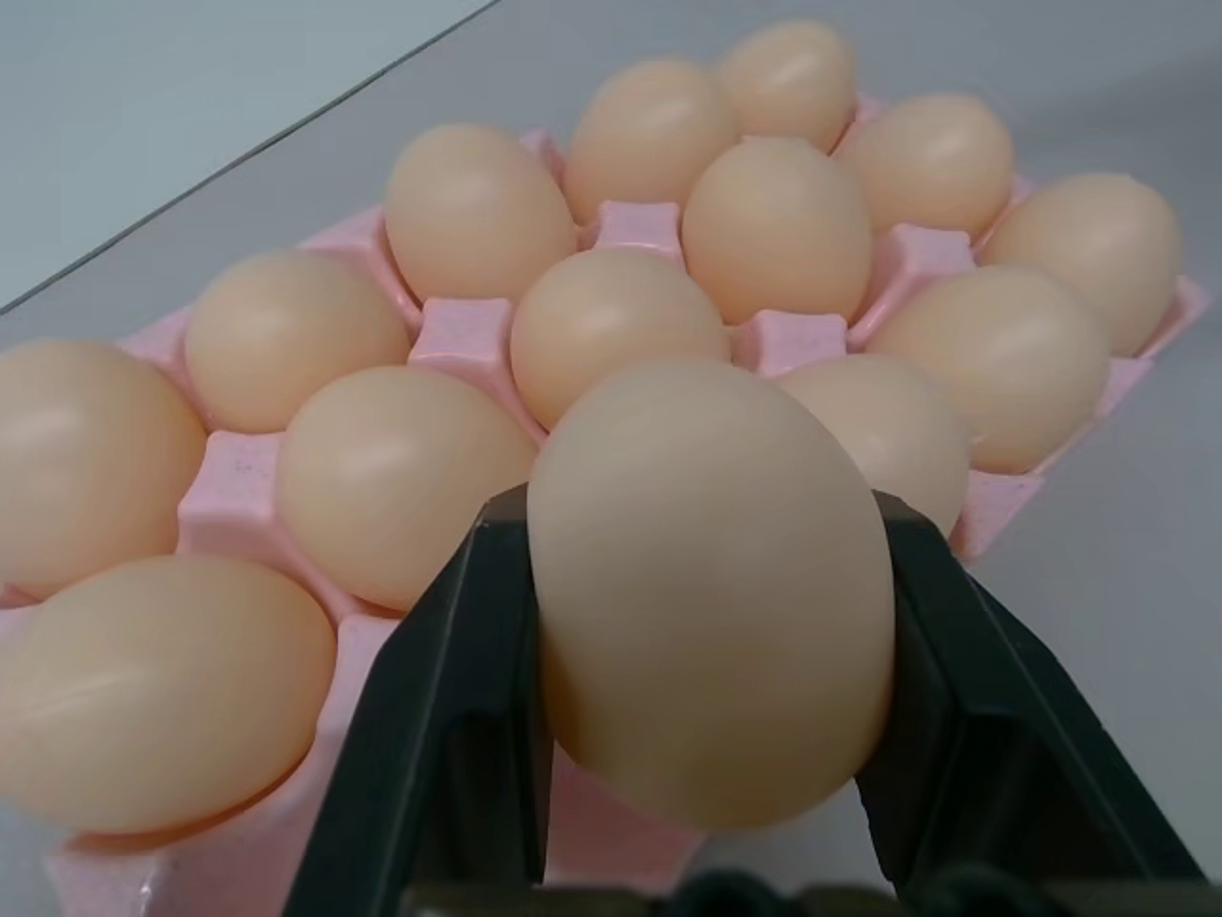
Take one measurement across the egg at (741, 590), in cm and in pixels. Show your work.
Real size ≈ 3.2 cm
Opposite edges: (541, 609), (891, 577)
Apparent size = √((891 - 541)² + (609 - 577)²) = 351 px
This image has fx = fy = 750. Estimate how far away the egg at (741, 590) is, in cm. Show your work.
Distance = focal length × real size / apparent size = 750 × 3.2 / 351 = 6.8 cm
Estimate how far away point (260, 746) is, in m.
0.100
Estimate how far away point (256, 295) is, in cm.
12.6
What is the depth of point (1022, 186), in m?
0.177
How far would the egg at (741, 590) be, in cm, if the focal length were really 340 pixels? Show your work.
Distance = focal length × real size / apparent size = 340 × 3.2 / 351 = 3.1 cm
